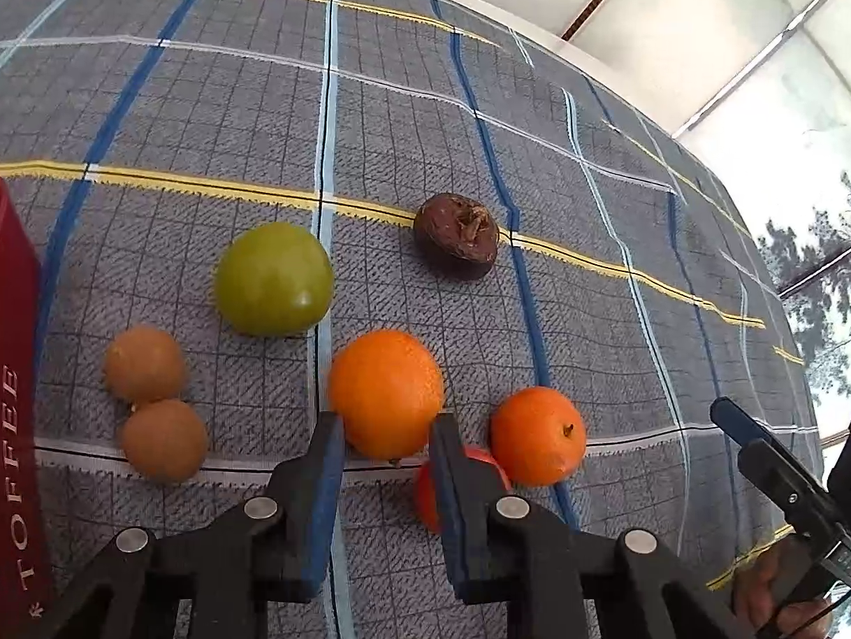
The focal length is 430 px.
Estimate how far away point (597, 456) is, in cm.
18.0
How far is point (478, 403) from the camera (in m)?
0.166
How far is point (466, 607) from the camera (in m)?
0.128
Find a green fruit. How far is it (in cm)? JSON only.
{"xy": [276, 272], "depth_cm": 12.1}
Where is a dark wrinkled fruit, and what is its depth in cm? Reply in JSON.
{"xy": [454, 227], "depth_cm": 17.4}
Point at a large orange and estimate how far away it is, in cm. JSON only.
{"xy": [384, 379], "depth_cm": 12.0}
